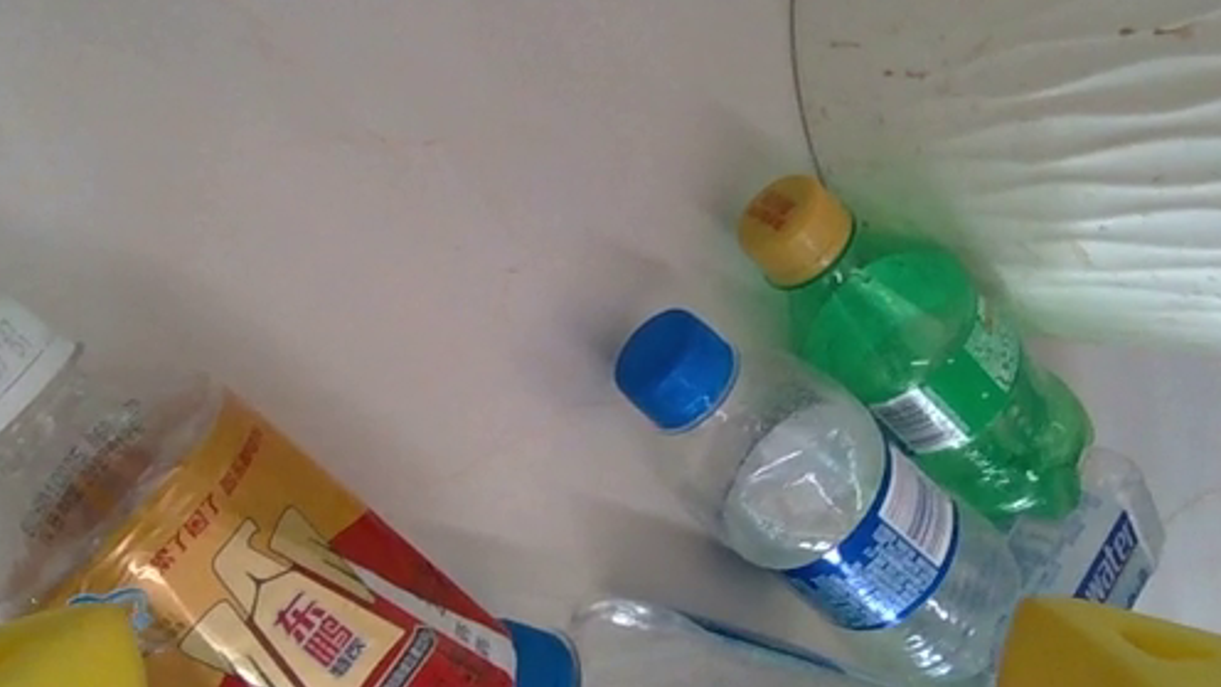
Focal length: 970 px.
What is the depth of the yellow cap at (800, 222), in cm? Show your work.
Physical size ≈ 3.0 cm
Edges: (758, 265), (831, 192)
Size in pixels = √((831 − 758)² + (265 − 192)²) = 103 px
Distance = focal length × physical size ÷ size in pixels = 970 × 3.0 ÷ 103 = 28.3 cm
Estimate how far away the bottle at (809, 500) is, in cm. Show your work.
Physical size ≈ 5.2 cm
Edges: (761, 565), (871, 419)
Size in pixels = √((871 − 761)² + (565 − 419)²) = 183 px
Distance = focal length × physical size ÷ size in pixels = 970 × 5.2 ÷ 183 = 27.6 cm
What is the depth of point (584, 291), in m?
0.28
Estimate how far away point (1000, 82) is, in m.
0.27
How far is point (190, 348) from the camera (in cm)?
22.3
